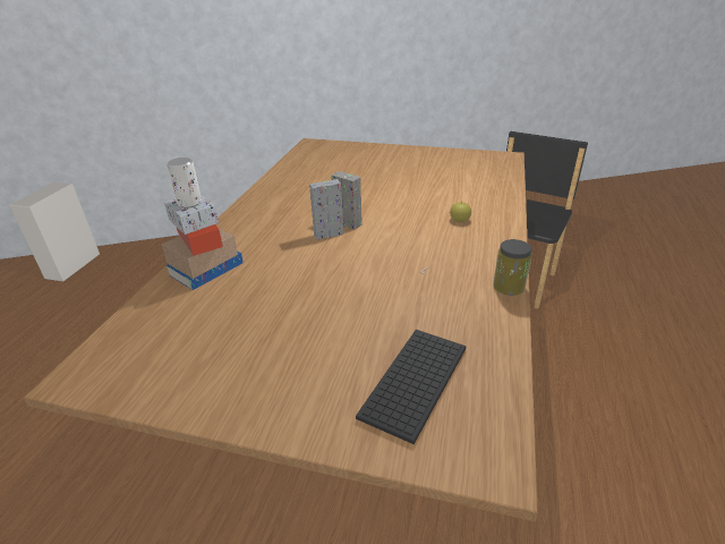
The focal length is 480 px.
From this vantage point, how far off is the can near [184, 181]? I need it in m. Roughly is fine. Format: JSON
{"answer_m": 1.3}
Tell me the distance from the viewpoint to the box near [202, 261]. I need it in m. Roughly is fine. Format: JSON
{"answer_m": 1.4}
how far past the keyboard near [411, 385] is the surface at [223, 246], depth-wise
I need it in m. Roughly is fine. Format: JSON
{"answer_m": 0.4}
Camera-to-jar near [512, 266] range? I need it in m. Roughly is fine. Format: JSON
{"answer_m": 1.3}
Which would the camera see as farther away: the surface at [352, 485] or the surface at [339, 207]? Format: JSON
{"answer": "surface at [352, 485]"}
